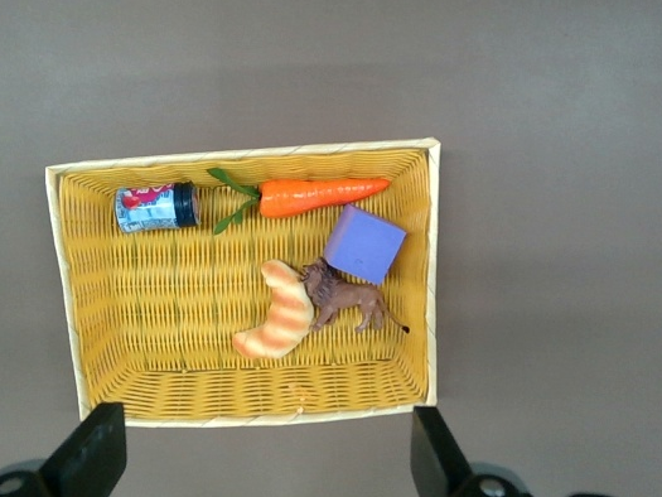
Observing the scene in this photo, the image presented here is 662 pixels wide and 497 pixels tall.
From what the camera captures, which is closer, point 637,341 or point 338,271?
point 338,271

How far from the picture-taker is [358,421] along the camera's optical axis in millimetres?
602

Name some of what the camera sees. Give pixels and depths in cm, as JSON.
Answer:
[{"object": "yellow wicker basket", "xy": [153, 314], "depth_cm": 55.7}, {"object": "small can", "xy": [154, 207], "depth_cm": 48.5}, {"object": "brown tabletop", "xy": [555, 61], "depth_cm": 53.7}, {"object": "orange carrot", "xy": [309, 196], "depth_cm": 51.0}, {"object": "orange-striped croissant toy", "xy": [275, 310], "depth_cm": 54.4}, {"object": "purple block", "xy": [365, 246], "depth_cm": 49.8}]

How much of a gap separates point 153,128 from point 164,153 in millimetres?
30

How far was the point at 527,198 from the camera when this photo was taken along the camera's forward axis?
0.564 m

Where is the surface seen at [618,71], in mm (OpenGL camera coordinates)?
(315, 195, -544)

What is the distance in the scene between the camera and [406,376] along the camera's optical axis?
0.559m

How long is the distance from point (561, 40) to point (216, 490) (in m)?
0.663

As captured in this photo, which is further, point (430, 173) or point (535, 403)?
point (535, 403)

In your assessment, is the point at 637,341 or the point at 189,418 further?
the point at 637,341

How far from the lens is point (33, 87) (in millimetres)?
505

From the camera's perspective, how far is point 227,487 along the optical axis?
60.7 centimetres

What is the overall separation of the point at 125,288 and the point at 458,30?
1.530ft

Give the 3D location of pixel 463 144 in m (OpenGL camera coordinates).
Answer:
(0.147, 0.116, -0.547)

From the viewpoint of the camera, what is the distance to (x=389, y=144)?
18.73 inches

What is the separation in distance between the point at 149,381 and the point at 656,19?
0.692 m

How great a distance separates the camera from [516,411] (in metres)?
0.612

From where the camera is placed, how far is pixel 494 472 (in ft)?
2.057
